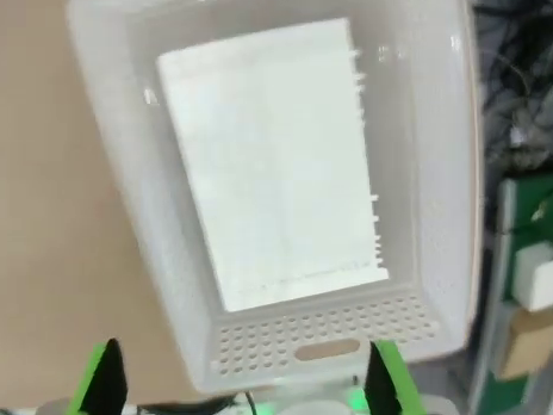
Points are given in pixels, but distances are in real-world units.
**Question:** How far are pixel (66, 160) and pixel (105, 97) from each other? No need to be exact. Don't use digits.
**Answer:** four inches

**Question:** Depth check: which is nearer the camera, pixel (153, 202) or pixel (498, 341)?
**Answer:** pixel (153, 202)

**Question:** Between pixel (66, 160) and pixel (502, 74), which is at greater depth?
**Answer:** pixel (502, 74)

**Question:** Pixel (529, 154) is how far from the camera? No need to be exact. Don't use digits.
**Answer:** forty-seven inches

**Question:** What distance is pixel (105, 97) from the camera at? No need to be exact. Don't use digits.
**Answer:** nine inches

